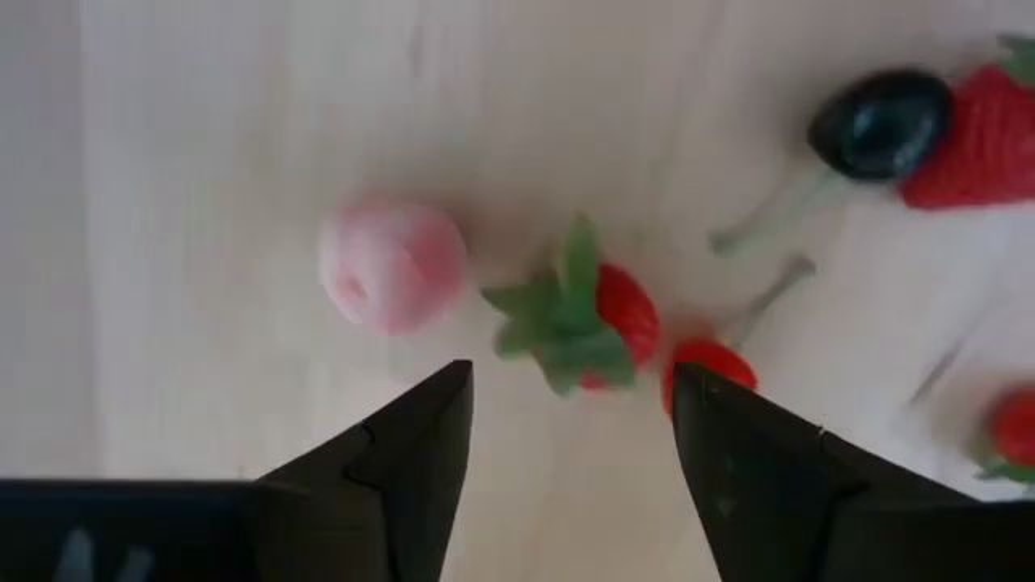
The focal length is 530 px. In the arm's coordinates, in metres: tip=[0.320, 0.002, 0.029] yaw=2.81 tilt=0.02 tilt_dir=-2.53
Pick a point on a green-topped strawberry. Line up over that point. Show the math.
Green-topped strawberry: pixel (579, 312)
Spot straight below the gripper: (564, 356)
Offset right in the image ≈ 0.003 m
Offset up in the image ≈ 0.009 m
Image right, in the arm's axes = (cos(yaw), sin(yaw)) = (cos(2.81), sin(2.81)) = (-0.946, 0.326)
Image up, in the arm's axes = (-sin(yaw), cos(yaw)) = (-0.326, -0.946)
Move = offset right * image right + offset up * image up = 0.003 * (-0.946, 0.326) + 0.009 * (-0.326, -0.946) = (-0.006, -0.008) m
Target = tip + move = (0.320, 0.002) + (-0.006, -0.008) = (0.314, -0.006) m
Length of the move = sqrt((-0.006)^2 + (-0.008)^2) = 0.010 m
Lined up already (within 0.02 m)? 0.010 < 0.02, so yes
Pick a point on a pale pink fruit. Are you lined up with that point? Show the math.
Pale pink fruit: pixel (393, 256)
Spot straight below the gripper: (564, 356)
Offset right in the image ≈ -0.038 m
Offset up in the image ≈ 0.025 m
Image right, in the arm's axes = (cos(yaw), sin(yaw)) = (cos(2.81), sin(2.81)) = (-0.946, 0.326)
Image up, in the arm's axes = (-sin(yaw), cos(yaw)) = (-0.326, -0.946)
Move = offset right * image right + offset up * image up = -0.038 * (-0.946, 0.326) + 0.025 * (-0.326, -0.946) = (0.028, -0.036) m
Target = tip + move = (0.320, 0.002) + (0.028, -0.036) = (0.348, -0.034) m
Length of the move = sqrt(0.028^2 + (-0.036)^2) = 0.046 m
Lined up (within 0.02 m)? 0.046 >= 0.02, so no
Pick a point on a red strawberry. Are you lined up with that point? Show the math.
Red strawberry: pixel (1011, 422)
Spot straight below the gripper: (564, 356)
Offset right in the image ≈ 0.136 m
Offset up in the image ≈ -0.033 m
Image right, in the arm's axes = (cos(yaw), sin(yaw)) = (cos(2.81), sin(2.81)) = (-0.946, 0.326)
Image up, in the arm's axes = (-sin(yaw), cos(yaw)) = (-0.326, -0.946)
Move = offset right * image right + offset up * image up = 0.136 * (-0.946, 0.326) + (-0.033) * (-0.326, -0.946) = (-0.118, 0.076) m
Target = tip + move = (0.320, 0.002) + (-0.118, 0.076) = (0.202, 0.078) m
Length of the move = sqrt((-0.118)^2 + 0.076^2) = 0.140 m
Lined up (within 0.02 m)? 0.140 >= 0.02, so no
